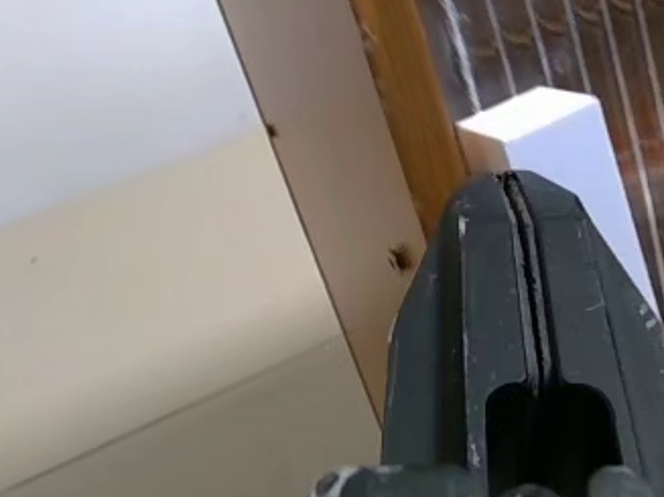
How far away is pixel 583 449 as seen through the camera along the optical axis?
70 millimetres

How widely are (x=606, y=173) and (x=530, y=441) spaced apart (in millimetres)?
55

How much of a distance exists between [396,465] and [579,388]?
1.7cm

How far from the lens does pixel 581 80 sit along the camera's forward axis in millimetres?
125

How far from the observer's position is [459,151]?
12.1cm

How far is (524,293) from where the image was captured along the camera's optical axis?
77 millimetres

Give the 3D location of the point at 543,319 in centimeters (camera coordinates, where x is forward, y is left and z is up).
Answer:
(7.5, -2.0, -0.7)

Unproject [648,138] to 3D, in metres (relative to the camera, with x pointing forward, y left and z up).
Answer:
(0.133, -0.055, 0.019)

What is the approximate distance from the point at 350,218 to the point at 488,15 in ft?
0.18

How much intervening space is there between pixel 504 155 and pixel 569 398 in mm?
48

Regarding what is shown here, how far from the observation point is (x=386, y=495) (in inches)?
2.43

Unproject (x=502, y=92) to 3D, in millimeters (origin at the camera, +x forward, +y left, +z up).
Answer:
(121, -27, 24)

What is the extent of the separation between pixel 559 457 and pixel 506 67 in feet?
0.22

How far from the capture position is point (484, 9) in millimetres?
117

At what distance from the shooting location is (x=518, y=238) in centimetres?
8.4

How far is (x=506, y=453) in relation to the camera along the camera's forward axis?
71mm

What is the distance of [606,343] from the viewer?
71 millimetres
